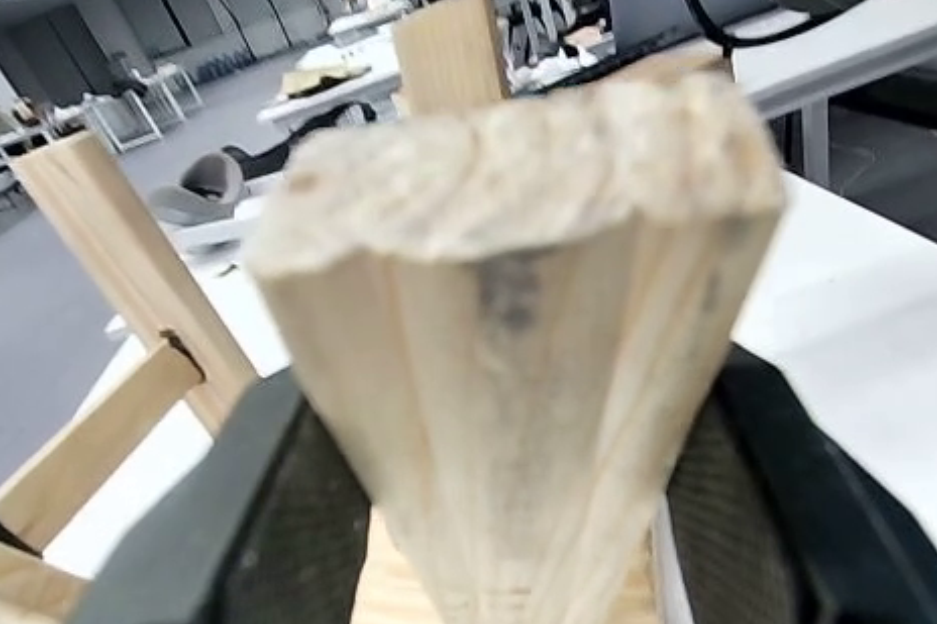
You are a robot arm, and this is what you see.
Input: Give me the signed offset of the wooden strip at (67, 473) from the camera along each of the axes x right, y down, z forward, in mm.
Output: -145, 51, 211
